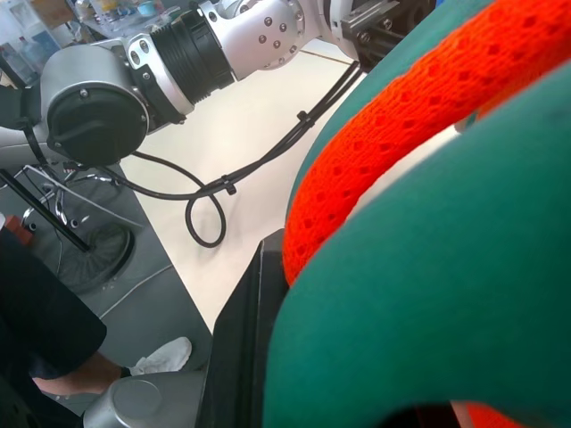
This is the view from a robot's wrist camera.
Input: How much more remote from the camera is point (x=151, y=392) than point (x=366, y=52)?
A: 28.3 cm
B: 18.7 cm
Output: B
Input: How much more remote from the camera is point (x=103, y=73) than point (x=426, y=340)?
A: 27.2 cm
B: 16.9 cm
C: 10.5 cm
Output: B
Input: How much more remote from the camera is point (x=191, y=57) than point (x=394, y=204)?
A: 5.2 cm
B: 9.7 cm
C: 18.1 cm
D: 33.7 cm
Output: C
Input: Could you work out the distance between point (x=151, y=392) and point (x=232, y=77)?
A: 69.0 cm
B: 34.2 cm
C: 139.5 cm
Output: B
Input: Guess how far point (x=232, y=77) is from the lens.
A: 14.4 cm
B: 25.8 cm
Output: B
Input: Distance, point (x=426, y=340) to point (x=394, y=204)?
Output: 2.2 cm
